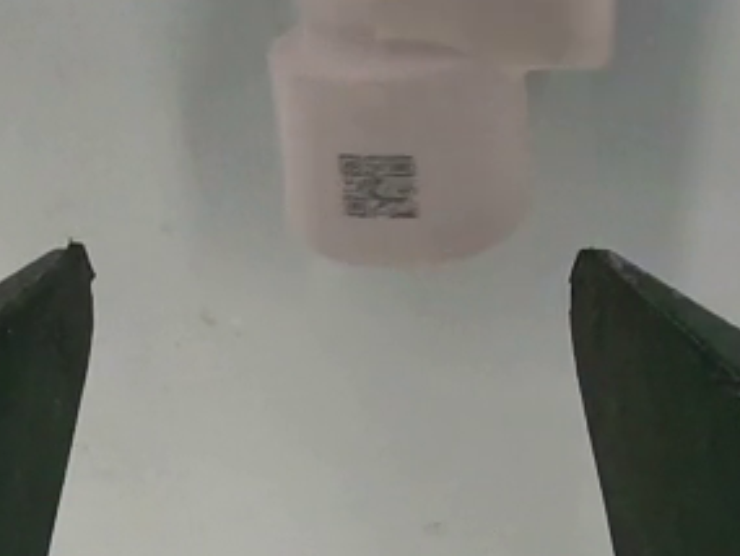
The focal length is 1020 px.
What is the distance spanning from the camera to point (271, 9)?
16.8 centimetres

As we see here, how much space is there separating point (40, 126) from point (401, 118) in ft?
0.269

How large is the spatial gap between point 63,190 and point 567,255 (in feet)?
0.315

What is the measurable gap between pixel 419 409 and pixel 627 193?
6.1 centimetres

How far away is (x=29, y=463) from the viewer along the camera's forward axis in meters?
0.121

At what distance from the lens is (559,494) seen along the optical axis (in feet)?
0.685

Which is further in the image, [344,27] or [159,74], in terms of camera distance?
[159,74]

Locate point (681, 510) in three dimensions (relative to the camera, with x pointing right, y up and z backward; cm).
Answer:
(3.1, -2.3, -10.7)

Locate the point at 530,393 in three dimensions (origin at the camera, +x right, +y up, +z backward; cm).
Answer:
(3.0, -2.1, -19.7)

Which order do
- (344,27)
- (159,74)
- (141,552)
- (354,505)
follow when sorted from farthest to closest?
(141,552)
(354,505)
(159,74)
(344,27)

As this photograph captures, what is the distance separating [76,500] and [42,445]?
12.0 centimetres

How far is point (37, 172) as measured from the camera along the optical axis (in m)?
0.194

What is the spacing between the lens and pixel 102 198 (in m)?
0.194

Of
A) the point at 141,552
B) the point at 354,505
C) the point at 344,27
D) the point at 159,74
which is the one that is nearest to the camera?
the point at 344,27

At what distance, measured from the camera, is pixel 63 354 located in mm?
133

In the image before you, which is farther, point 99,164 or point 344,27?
point 99,164

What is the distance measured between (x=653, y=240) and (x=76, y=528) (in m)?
0.150

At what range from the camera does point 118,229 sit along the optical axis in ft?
0.647

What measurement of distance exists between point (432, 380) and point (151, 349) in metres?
0.058

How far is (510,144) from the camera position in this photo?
149 millimetres

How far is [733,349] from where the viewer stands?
0.343 ft

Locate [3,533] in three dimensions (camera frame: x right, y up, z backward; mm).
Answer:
(-40, -27, -112)
